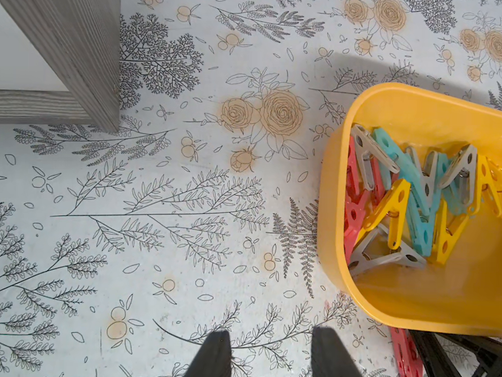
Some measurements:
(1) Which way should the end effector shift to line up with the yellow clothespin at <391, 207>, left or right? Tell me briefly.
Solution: Right, I think.
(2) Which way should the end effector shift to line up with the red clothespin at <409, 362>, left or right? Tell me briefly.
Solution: Right, I think.
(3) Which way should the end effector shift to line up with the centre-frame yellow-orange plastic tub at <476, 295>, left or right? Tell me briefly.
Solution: Right, I think.
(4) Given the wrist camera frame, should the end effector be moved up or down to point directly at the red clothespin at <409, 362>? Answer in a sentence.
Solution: Go down to aim at the red clothespin at <409, 362>.
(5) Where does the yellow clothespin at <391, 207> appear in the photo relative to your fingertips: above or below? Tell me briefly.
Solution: The yellow clothespin at <391, 207> appears above the fingertips in the photo.
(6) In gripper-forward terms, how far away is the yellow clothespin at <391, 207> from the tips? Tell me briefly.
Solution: Still 153 mm.
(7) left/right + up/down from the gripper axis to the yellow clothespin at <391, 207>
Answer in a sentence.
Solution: In gripper coordinates, pointing the fingers straight at the yellow clothespin at <391, 207> calls for a shift of 106 mm to the right and 59 mm down.
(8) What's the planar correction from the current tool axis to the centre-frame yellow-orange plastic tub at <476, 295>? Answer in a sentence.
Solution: To line the gripper up with the centre-frame yellow-orange plastic tub at <476, 295> in its own frame, it should move 196 mm to the right and 141 mm down.
